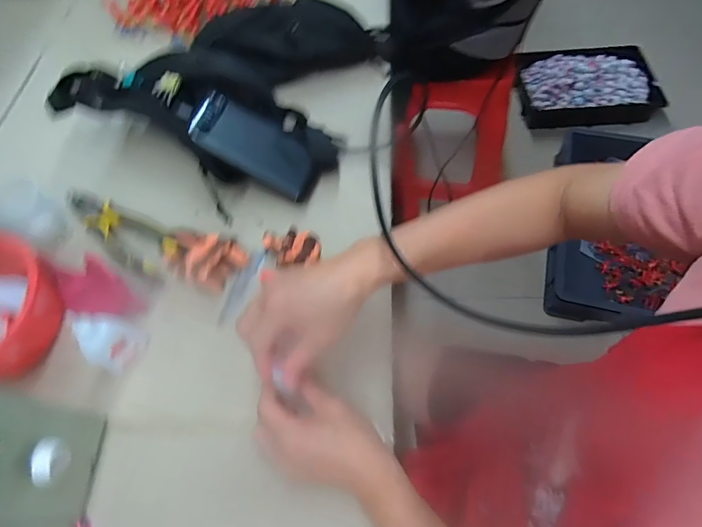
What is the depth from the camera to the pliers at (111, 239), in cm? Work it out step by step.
Edge pixels: (68, 198), (179, 254)
Actual span across the view ≈ 14.8 cm
Apparent span = √((179 − 68)² + (254 − 198)²) = 124 px
Focal length ≈ 420 px
Distance from the camera = focal length × actual span / apparent span = 420 × 14.8 / 124 = 50.1 cm
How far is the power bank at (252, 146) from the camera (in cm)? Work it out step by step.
Edge pixels: (195, 111), (315, 182)
Actual span across the view ≈ 16.5 cm
Apparent span = √((315 − 195)² + (182 − 111)²) = 139 px
Distance from the camera = focal length × actual span / apparent span = 420 × 16.5 / 139 = 49.9 cm
